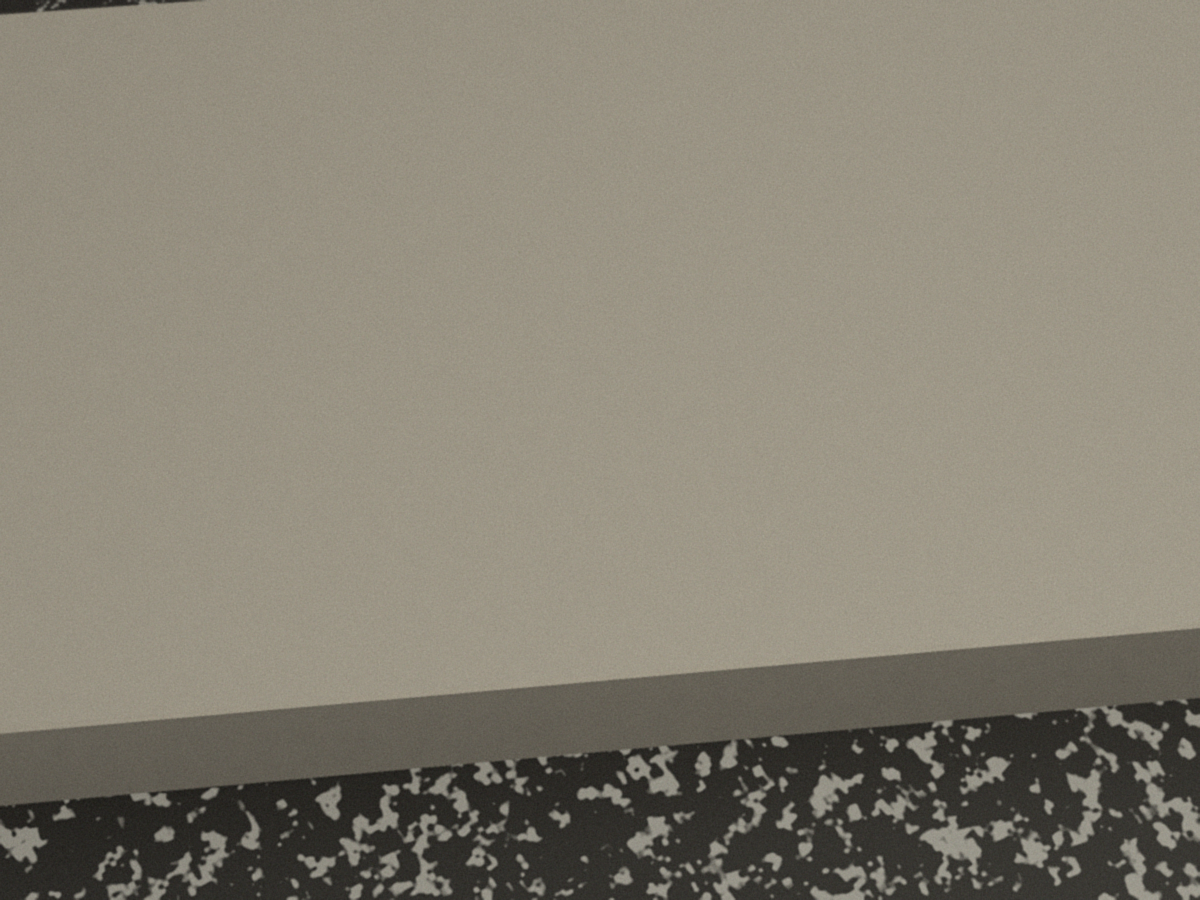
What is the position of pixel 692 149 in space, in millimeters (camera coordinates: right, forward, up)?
(17, 394, 56)

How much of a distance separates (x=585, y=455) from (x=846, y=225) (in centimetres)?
6.9

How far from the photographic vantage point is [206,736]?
0.34m

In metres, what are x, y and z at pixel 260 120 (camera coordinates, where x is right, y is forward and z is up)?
(-0.064, 0.397, 0.062)

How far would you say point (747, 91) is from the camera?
402 millimetres

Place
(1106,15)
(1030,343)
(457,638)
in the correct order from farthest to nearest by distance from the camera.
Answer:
(1106,15) > (1030,343) > (457,638)

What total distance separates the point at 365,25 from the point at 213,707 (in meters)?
0.14

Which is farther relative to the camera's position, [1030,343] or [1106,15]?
[1106,15]

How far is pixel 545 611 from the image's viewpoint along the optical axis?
0.34 metres

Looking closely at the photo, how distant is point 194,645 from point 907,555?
0.12 m

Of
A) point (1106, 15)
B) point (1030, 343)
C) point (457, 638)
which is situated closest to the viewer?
point (457, 638)

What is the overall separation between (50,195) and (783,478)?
0.478 feet

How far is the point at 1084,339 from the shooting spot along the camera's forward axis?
1.223ft

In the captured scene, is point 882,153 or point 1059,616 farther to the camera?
point 882,153

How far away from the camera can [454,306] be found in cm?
37.6

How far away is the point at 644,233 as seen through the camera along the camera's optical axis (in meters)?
0.38

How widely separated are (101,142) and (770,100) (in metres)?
0.13

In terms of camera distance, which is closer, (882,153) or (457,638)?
(457,638)

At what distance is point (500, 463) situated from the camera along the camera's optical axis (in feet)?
1.18

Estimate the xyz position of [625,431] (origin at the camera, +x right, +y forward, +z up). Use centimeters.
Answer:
(0.4, 36.2, 0.3)

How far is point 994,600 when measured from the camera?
0.35 metres

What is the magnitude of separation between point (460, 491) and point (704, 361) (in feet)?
0.16

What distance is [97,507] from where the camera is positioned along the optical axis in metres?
0.35
